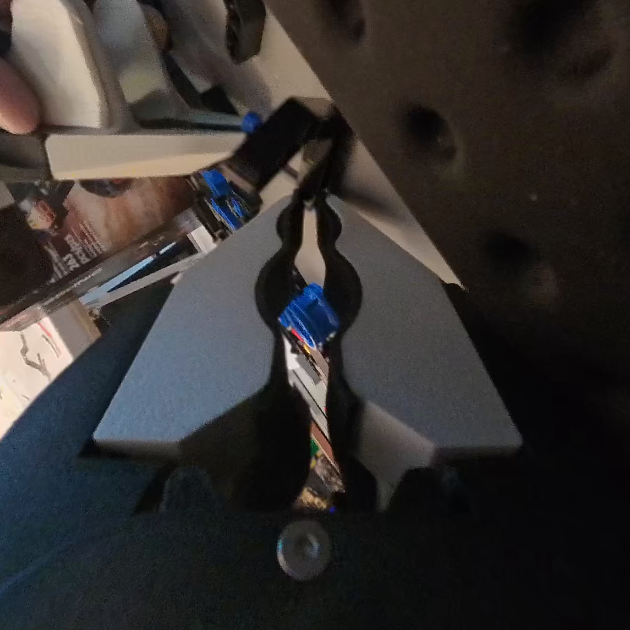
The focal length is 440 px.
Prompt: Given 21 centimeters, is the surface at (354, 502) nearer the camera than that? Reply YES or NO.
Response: NO

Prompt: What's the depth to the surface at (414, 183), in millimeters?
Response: 71 millimeters from the camera.

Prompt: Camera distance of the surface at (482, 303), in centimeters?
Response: It's about 8.0 centimeters away.

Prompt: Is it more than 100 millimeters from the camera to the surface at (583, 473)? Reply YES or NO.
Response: NO

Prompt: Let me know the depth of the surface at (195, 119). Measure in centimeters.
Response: 15.1 centimeters.

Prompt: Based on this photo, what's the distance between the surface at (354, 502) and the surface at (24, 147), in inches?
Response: About 9.2 inches, straight-line.

